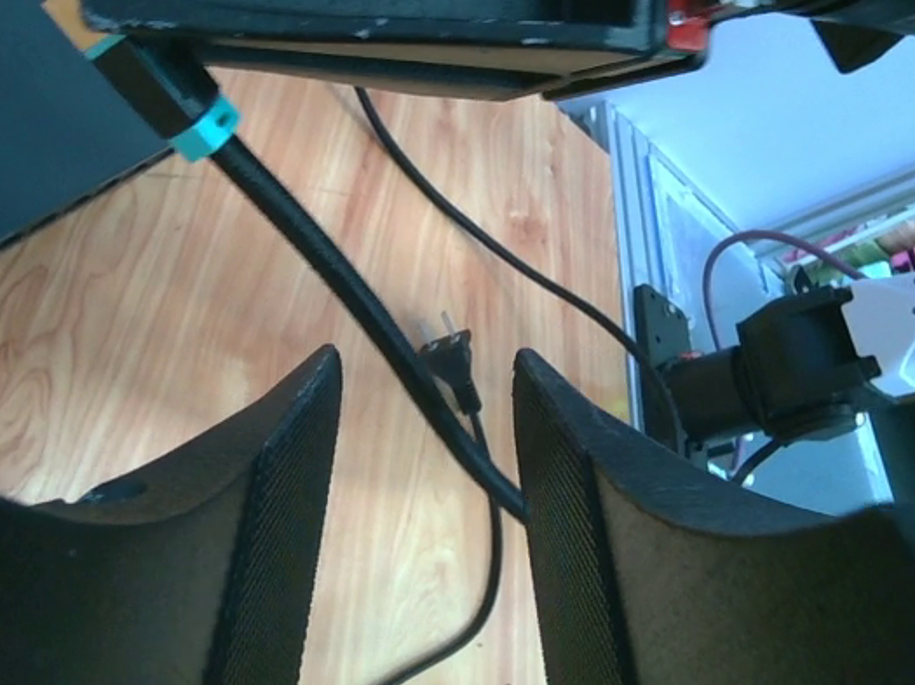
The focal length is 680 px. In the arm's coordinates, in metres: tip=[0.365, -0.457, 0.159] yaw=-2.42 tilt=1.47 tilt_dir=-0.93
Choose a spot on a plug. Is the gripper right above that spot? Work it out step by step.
Plug: at (447, 354)
Going straight down, the gripper lands at: (165, 500)
Error right in the image ~ 0.125 m
Error up in the image ~ 0.095 m
Image right, in the arm's axes = (cos(yaw), sin(yaw)) = (cos(-2.42), sin(-2.42)) = (-0.751, -0.661)
Image up, in the arm's axes = (-sin(yaw), cos(yaw)) = (0.661, -0.751)
Move = error right * image right + error up * image up = 0.125 * (-0.751, -0.661) + 0.095 * (0.661, -0.751) = (-0.031, -0.154) m
Target = tip + move = (0.365, -0.457) + (-0.031, -0.154) = (0.334, -0.611) m
Length of the move = sqrt((-0.031)**2 + (-0.154)**2) = 0.157 m
Lined up (within 0.02 m)? 0.157 >= 0.02, so no
